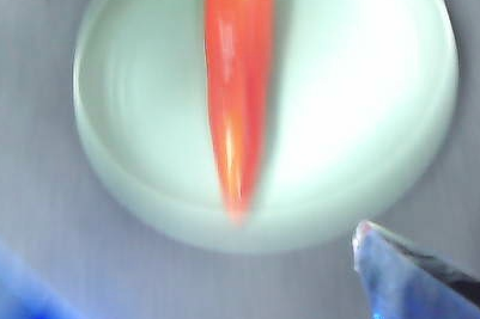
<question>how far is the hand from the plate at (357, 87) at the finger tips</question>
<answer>about 7.5 inches</answer>
